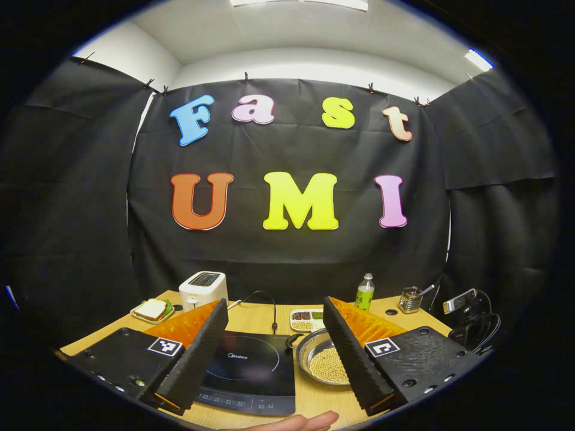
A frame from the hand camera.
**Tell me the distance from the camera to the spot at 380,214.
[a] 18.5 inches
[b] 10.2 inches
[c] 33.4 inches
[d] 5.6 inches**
c

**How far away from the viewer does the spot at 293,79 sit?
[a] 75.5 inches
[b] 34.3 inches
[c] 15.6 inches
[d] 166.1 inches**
b

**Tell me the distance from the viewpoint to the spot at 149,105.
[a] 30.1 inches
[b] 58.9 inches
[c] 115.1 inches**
a

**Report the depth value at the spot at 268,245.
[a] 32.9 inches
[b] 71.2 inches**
a

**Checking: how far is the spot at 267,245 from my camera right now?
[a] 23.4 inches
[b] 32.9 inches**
b

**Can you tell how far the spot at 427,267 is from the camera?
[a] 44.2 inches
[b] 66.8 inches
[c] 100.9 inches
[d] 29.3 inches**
d

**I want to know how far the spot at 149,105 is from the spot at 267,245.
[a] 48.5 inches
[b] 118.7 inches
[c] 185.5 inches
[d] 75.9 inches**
a

